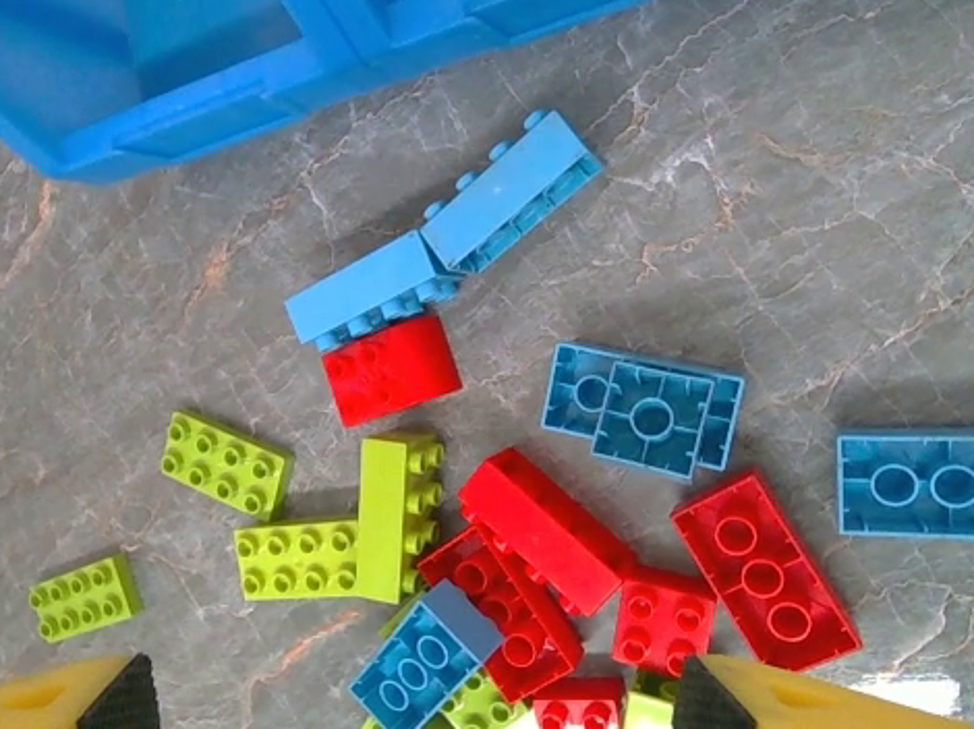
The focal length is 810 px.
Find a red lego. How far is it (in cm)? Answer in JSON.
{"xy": [749, 553], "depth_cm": 27.1}
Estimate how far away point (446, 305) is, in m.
0.328
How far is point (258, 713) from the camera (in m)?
0.384
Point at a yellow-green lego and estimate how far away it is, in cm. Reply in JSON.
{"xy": [239, 471], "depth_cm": 36.5}
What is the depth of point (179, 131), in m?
0.319
